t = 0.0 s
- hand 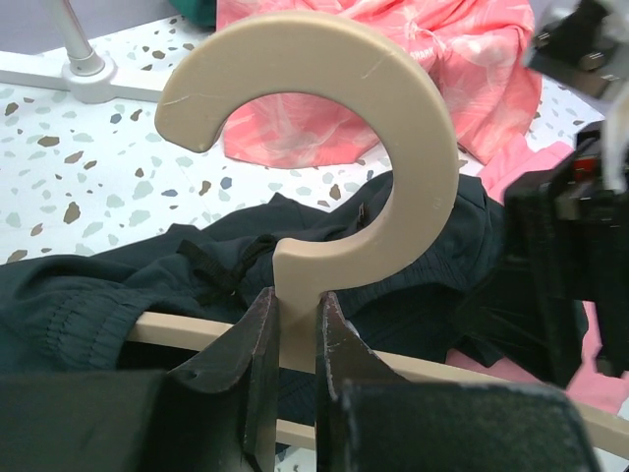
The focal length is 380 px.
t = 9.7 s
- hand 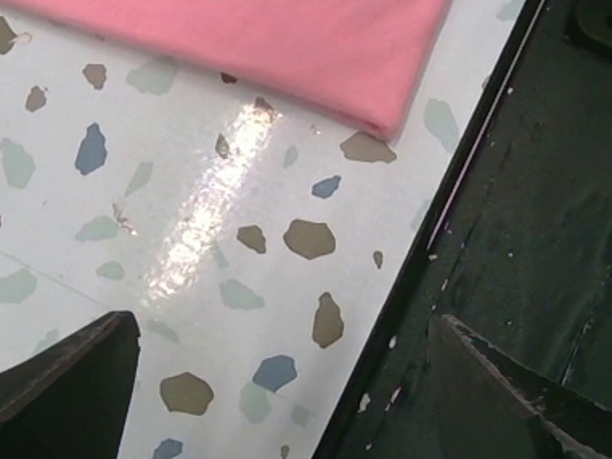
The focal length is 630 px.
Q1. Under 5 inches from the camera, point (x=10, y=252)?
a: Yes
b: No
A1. b

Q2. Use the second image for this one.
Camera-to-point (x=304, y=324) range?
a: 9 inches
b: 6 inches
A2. a

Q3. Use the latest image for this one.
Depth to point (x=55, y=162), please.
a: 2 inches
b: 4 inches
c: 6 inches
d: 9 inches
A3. d

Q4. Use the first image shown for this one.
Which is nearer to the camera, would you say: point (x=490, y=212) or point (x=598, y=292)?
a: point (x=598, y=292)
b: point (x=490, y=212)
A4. a

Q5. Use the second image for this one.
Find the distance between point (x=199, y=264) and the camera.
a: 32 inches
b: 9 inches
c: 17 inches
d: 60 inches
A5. b

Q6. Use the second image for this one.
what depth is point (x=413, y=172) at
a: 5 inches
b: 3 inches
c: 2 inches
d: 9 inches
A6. d

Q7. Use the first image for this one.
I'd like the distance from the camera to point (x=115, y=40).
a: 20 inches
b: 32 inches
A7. a

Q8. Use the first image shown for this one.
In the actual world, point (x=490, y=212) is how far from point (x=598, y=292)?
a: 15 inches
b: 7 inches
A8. b

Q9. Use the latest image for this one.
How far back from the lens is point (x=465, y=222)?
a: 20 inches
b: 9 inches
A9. b

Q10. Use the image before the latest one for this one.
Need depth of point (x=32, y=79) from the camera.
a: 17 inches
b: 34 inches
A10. a

